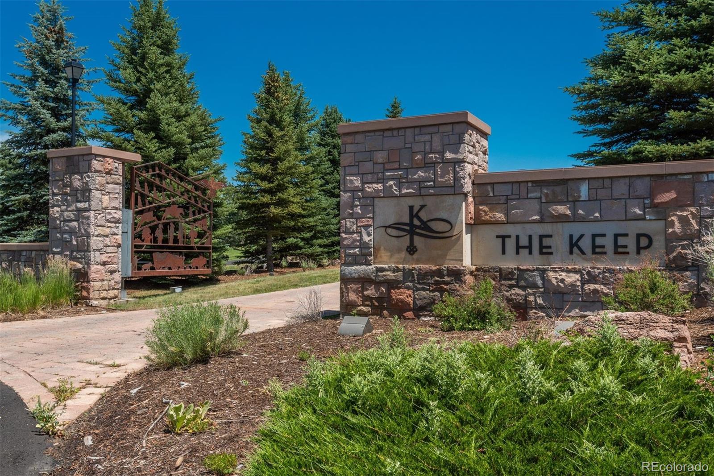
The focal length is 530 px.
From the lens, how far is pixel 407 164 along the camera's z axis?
24.2 ft

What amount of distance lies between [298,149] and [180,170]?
8761 millimetres

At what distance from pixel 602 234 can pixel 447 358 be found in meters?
4.16

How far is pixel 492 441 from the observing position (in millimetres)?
2785

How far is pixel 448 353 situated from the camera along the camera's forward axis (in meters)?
3.69

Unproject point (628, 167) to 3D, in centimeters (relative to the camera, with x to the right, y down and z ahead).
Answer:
(337, -88, 658)

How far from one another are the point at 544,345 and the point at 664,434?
1607mm

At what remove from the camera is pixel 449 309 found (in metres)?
6.54

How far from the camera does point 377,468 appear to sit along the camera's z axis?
2.56 meters

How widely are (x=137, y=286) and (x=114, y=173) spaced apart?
193 inches

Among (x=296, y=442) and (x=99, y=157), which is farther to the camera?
(x=99, y=157)

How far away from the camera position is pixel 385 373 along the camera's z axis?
12.6 feet

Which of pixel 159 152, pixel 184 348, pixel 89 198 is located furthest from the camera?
pixel 159 152

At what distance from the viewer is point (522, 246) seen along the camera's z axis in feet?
23.5

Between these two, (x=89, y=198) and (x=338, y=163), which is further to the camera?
(x=338, y=163)

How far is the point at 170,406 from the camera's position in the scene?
3.71 metres

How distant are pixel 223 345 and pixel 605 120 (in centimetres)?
1231

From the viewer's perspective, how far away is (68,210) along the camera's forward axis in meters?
10.8

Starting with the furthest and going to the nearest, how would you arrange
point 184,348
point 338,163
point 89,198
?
point 338,163
point 89,198
point 184,348

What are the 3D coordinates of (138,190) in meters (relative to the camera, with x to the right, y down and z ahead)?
(-4.88, -1.07, 11.85)

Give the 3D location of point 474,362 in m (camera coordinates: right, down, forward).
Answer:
(0.88, 0.93, 3.96)

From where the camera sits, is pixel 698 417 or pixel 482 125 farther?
pixel 482 125

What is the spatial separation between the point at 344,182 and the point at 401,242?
4.05 ft
